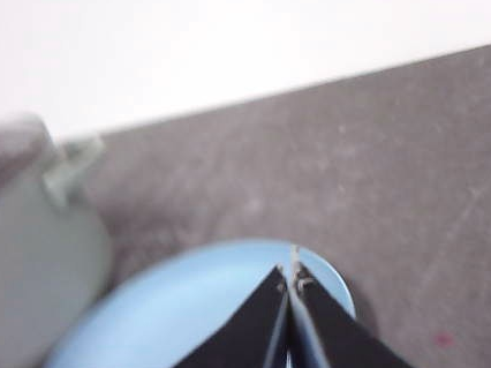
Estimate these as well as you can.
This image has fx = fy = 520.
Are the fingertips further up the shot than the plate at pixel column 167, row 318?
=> yes
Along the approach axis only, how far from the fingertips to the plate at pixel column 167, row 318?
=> 7.8 in
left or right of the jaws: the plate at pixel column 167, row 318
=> left
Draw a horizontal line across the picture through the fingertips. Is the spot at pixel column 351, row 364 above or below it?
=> below
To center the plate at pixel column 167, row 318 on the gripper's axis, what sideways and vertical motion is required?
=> left by 3.5 in, down by 6.3 in
